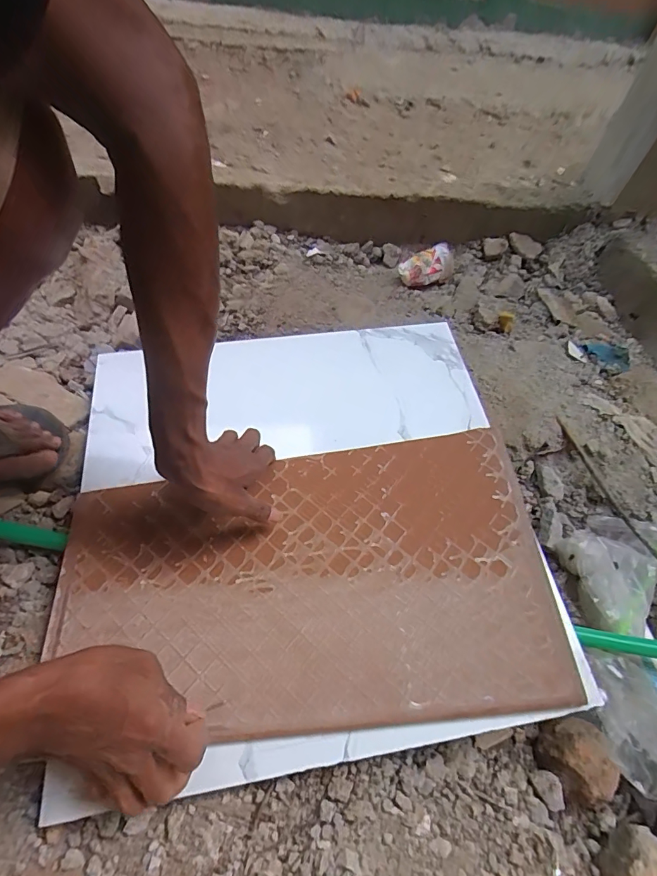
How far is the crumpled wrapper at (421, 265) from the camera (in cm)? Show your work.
Opposite edges: (399, 279), (453, 256)
Actual span ≈ 11.2 cm
Apparent span = √((453 - 399)² + (279 - 256)²) = 59 px
Focal length ≈ 440 px
Depth = focal length · actual span / apparent span = 440 · 11.2 / 59 = 83.5 cm
